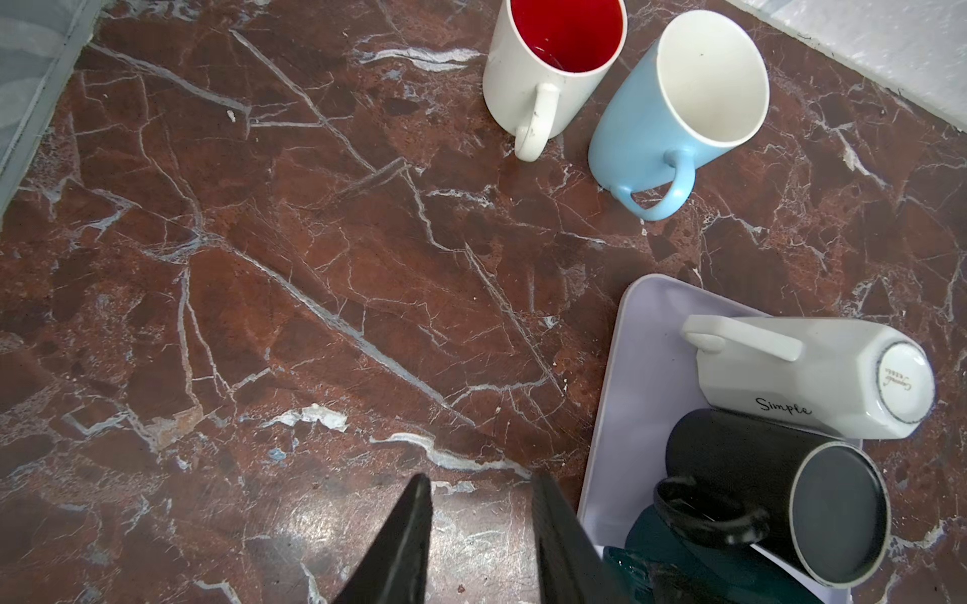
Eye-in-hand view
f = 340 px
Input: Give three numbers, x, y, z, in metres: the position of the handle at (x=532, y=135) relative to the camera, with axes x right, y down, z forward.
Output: (0.035, -0.107, 0.233)
